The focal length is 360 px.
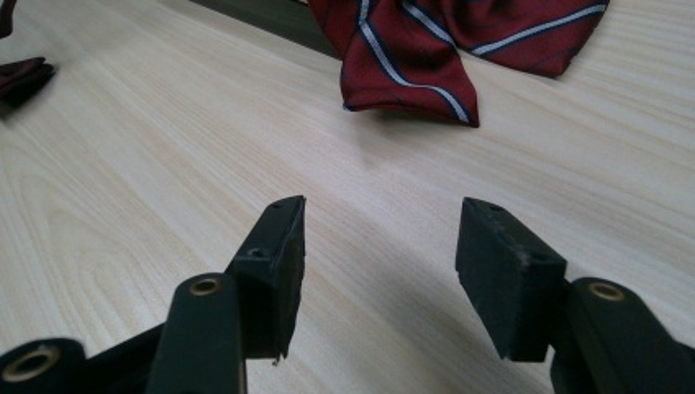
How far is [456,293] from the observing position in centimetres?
12.8

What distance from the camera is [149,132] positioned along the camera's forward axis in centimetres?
20.2

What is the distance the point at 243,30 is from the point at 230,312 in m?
0.21

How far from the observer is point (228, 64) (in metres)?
0.22

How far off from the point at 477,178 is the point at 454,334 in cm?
6.3

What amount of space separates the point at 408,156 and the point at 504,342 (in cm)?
9.7

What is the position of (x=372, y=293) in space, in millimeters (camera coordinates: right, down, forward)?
(10, 36, 135)

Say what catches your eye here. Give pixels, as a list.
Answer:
- striped tie (426, 50)

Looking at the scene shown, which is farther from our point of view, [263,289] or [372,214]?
[372,214]

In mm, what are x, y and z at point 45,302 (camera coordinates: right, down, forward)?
(-139, 49, 163)

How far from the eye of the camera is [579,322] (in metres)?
0.06

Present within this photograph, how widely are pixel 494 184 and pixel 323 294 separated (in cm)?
8.1

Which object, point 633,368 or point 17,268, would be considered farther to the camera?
point 17,268

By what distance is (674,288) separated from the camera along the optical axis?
0.377ft

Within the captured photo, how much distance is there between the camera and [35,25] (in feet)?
0.96

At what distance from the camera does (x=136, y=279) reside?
0.16m

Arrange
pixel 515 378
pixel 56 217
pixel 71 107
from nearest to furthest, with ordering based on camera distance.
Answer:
pixel 515 378
pixel 56 217
pixel 71 107

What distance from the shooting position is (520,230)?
3.02 inches
